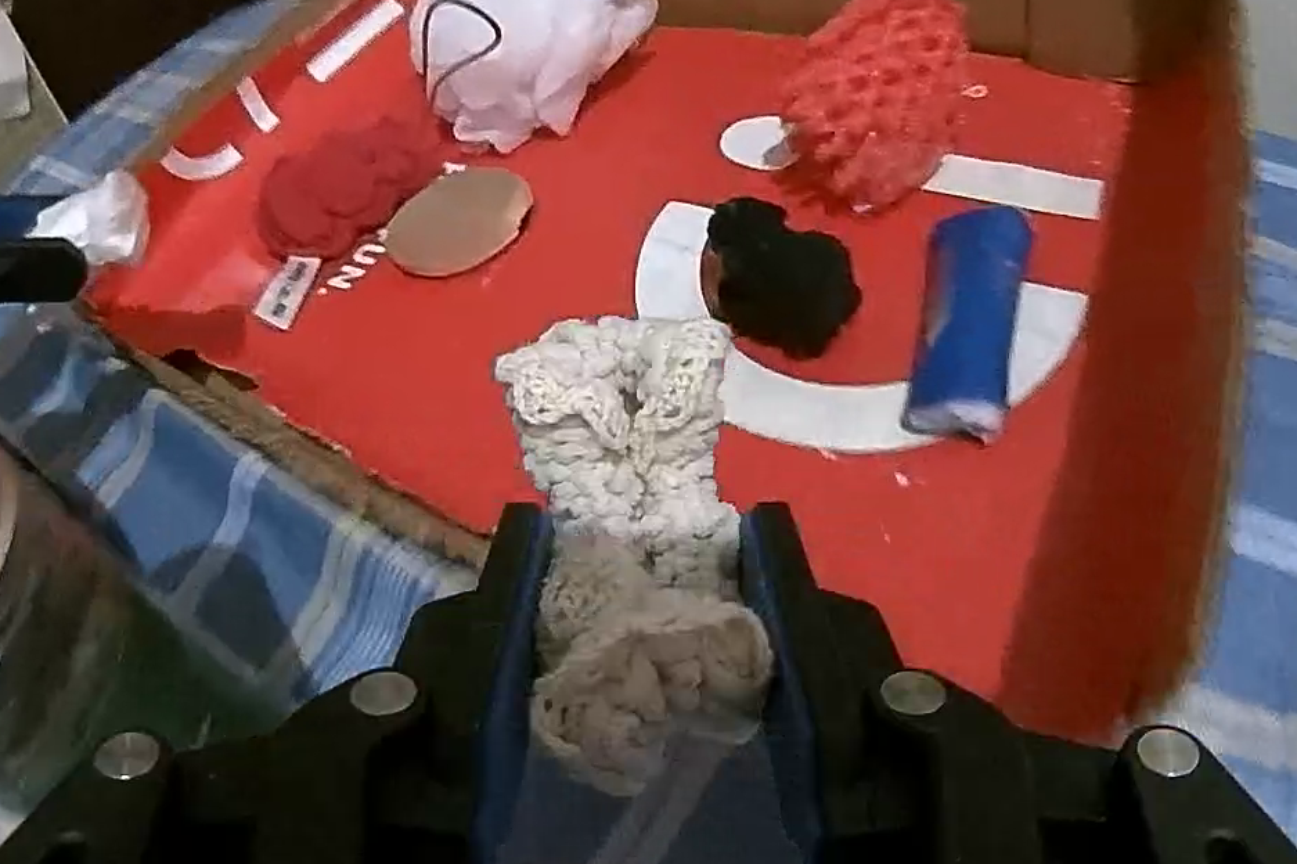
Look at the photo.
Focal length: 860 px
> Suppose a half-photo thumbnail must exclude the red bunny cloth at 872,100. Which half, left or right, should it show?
left
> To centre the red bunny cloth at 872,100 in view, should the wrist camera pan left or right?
right
